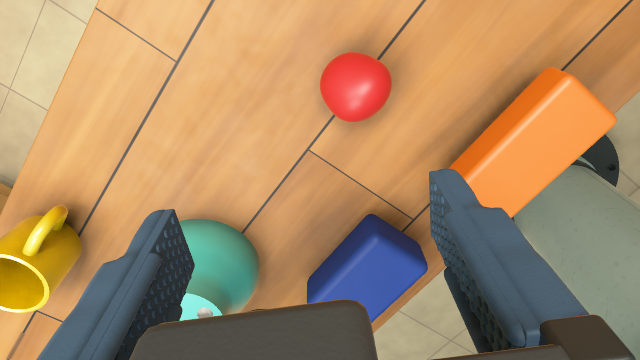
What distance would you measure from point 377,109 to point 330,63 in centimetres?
5.0

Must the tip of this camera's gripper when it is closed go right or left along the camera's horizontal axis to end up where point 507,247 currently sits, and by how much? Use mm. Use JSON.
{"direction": "right", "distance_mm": 54}

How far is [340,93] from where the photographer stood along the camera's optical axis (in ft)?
0.980

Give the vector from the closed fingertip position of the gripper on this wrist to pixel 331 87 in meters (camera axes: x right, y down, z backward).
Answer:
(0.014, -0.084, -0.145)

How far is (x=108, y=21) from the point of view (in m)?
0.315

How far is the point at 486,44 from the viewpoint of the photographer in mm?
329

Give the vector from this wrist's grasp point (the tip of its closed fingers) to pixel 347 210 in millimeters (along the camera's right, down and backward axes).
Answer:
(32, 14, -242)

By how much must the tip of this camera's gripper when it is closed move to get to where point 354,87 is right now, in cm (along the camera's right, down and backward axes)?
(3.0, -8.2, -13.6)

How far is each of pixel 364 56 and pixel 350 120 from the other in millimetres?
48

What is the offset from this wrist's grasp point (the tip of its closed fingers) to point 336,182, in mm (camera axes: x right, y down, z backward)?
(21, -13, -227)

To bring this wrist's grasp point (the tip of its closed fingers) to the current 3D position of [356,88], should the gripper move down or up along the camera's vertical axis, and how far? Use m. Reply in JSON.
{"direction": "up", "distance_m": 0.081}

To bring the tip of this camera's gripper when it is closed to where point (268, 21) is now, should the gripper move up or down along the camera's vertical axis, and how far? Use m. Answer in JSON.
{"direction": "up", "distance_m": 0.139}

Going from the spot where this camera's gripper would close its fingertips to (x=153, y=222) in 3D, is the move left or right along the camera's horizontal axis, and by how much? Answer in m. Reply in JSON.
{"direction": "left", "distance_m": 0.053}

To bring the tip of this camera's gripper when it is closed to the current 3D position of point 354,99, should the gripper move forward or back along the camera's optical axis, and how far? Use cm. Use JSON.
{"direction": "forward", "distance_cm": 13.8}

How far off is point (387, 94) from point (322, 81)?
50 mm

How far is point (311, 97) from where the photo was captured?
1.136 feet

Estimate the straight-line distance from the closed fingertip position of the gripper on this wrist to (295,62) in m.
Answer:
0.208

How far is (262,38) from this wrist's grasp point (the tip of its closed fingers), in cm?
21.3

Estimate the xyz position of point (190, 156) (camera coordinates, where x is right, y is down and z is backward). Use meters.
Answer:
(-0.117, -0.021, -0.369)

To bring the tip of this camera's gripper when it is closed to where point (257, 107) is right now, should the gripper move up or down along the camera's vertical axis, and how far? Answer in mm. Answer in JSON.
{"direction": "up", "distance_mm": 78}
